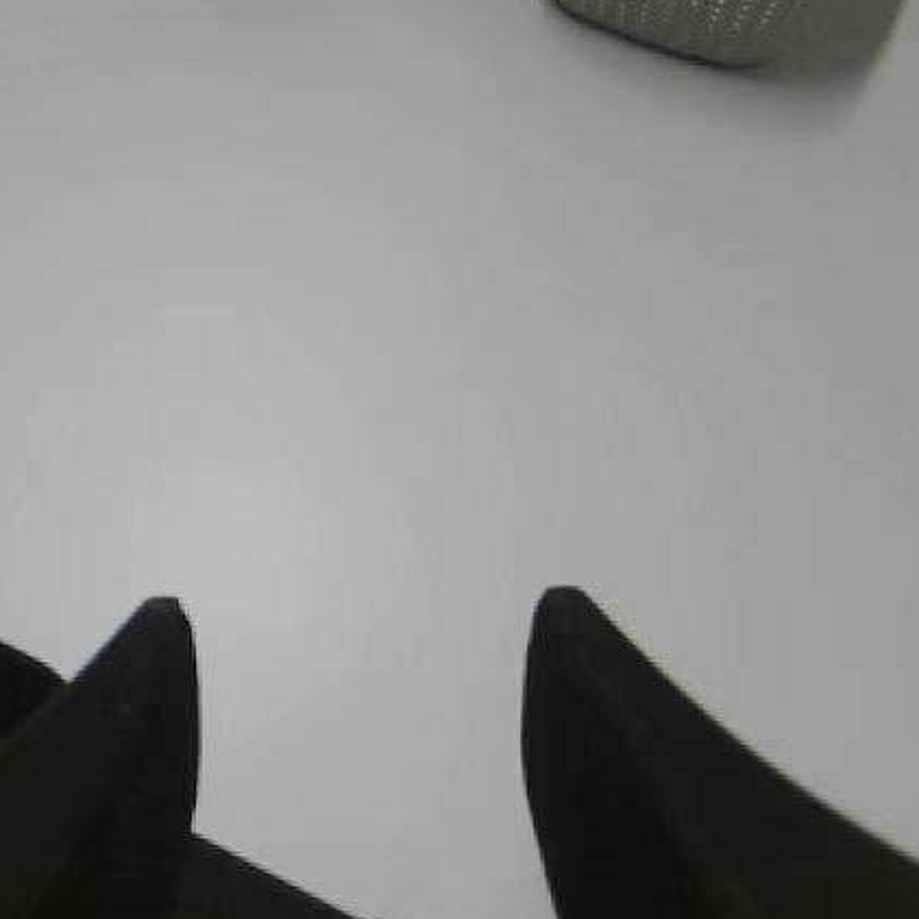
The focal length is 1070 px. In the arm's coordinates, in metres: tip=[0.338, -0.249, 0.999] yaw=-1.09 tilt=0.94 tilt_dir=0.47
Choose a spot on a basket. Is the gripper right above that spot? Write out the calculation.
Basket: at (702, 11)
Spot straight below the gripper: (352, 916)
Offset right in the image ≈ 0.154 m
Offset up in the image ≈ 0.356 m
Image right, in the arm's axes = (cos(yaw), sin(yaw)) = (cos(-1.09), sin(-1.09)) = (0.462, -0.887)
Image up, in the arm's axes = (-sin(yaw), cos(yaw)) = (0.887, 0.462)
Move = offset right × image right + offset up × image up = 0.154 × (0.462, -0.887) + 0.356 × (0.887, 0.462) = (0.387, 0.028) m
Goal = tip + move = (0.338, -0.249) + (0.387, 0.028) = (0.725, -0.221) m
Distance to move = √(0.387² + 0.028²) = 0.388 m
Lined up (within 0.02 m)? 0.388 ≥ 0.02, so no
